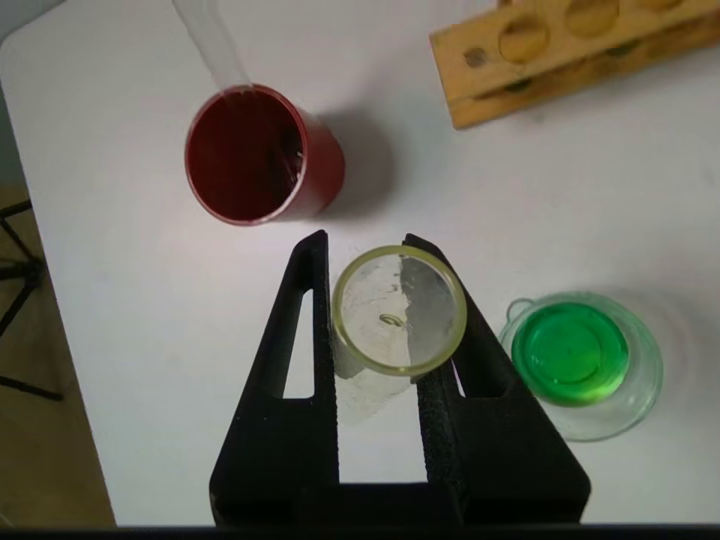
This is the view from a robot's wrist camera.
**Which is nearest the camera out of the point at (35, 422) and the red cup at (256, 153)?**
the red cup at (256, 153)

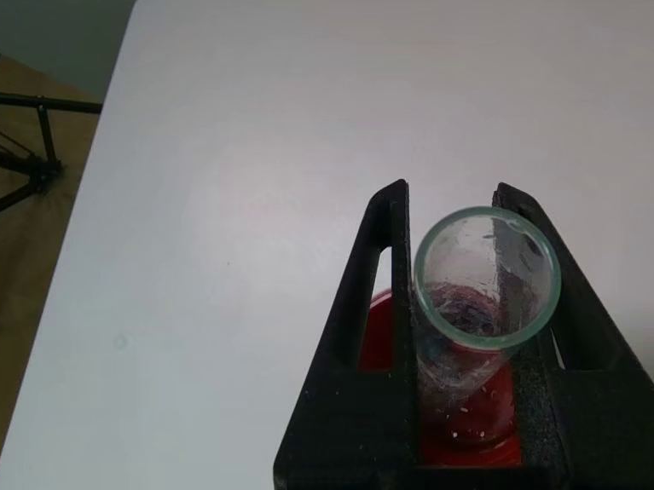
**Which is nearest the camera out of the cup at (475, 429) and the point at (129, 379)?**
the cup at (475, 429)

